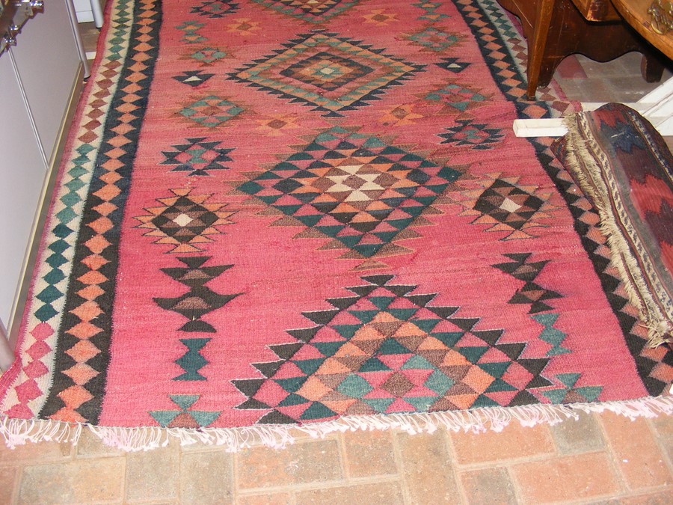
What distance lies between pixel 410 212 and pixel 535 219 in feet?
1.44

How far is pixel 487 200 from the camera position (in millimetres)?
2338

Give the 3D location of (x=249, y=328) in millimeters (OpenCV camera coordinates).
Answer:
(-260, 228, 1914)

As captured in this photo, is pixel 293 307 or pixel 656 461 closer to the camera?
pixel 656 461

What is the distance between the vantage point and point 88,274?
207 cm

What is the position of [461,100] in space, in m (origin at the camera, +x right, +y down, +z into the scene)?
(0.55, -0.67, 2.83)

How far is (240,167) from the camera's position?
2492mm

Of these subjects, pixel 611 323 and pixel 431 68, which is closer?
pixel 611 323

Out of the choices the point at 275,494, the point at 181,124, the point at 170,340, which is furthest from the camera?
the point at 181,124

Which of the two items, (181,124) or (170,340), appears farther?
(181,124)

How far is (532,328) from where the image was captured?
6.28 feet

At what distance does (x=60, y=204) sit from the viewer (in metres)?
2.33

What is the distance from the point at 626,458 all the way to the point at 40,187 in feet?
6.54

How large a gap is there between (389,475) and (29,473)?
924mm

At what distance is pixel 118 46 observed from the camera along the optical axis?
3.22 m

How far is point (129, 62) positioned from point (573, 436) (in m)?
2.57

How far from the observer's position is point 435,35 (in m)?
3.29

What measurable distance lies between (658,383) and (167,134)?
2.01 meters

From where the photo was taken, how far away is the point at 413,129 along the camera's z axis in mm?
2672

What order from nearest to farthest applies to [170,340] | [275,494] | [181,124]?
[275,494] < [170,340] < [181,124]

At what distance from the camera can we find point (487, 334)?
74.7 inches

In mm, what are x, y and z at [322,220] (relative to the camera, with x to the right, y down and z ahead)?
(-49, -114, 2273)

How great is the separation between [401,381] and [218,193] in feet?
3.38
